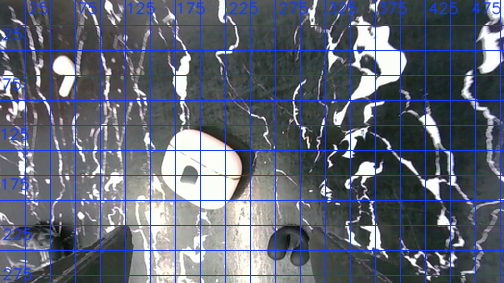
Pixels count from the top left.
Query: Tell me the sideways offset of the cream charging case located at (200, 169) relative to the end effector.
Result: 1.1 centimetres to the left.
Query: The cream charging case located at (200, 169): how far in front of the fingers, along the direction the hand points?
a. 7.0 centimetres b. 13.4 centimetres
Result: a. 7.0 centimetres
